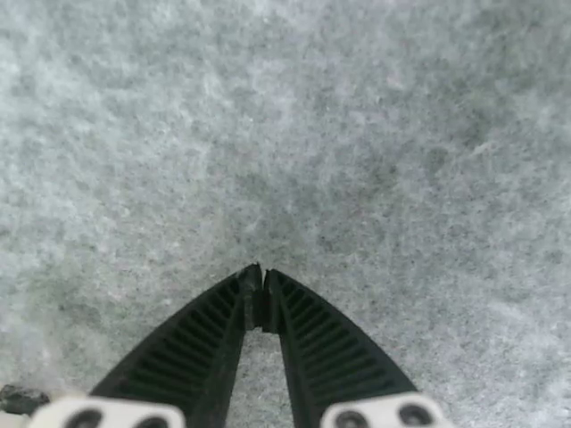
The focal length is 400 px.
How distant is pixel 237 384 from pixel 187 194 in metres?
0.071

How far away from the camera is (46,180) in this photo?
115mm

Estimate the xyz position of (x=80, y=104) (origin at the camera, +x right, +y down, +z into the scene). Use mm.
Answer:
(-54, -28, 109)

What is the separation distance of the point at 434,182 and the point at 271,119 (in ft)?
0.174

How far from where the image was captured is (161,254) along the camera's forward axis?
0.125 meters

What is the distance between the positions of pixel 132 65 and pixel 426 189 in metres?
0.091

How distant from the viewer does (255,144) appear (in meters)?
0.116

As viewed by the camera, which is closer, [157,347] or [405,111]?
[157,347]

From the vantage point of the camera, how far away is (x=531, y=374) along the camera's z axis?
150mm

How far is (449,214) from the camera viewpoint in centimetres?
12.7

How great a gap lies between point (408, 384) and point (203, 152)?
0.078 meters

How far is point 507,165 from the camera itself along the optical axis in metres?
0.123

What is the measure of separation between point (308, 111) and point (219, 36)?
3.1 cm

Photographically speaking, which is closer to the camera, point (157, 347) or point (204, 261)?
point (157, 347)

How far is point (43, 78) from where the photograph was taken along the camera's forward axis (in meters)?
0.106

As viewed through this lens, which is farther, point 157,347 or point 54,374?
point 54,374

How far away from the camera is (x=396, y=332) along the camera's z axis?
140mm

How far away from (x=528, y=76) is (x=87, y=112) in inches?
4.83

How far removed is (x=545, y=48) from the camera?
11.3 centimetres

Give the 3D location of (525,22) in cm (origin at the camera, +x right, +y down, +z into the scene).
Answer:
(6.6, -5.1, 11.0)

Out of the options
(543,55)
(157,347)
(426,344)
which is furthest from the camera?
(426,344)

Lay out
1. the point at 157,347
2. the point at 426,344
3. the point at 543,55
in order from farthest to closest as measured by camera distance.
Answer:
1. the point at 426,344
2. the point at 543,55
3. the point at 157,347

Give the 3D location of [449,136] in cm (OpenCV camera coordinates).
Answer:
(4.9, -2.1, 11.9)
